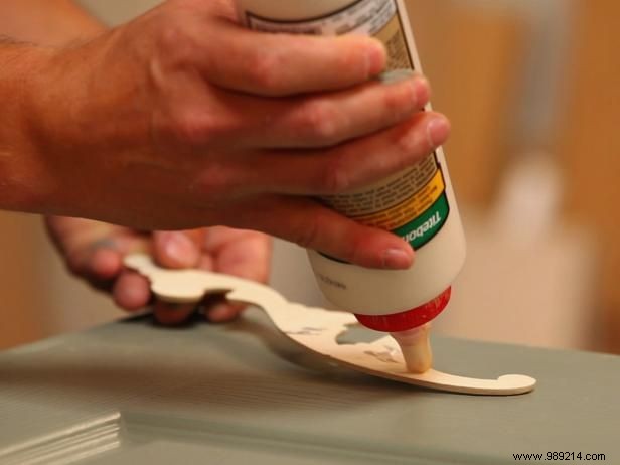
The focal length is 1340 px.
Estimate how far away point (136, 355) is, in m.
0.647
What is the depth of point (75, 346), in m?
0.660
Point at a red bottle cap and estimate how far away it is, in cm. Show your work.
Position in the image: (407, 316)
Opposite edges: (366, 327), (447, 304)
Span in the image = sqrt((447 - 366)**2 + (327 - 304)**2) = 84 px
Real span ~ 3.4 cm
Distance from the camera = focal length * real span / span in the image = 1340 * 3.4 / 84 = 54.2 cm
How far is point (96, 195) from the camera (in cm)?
54.8
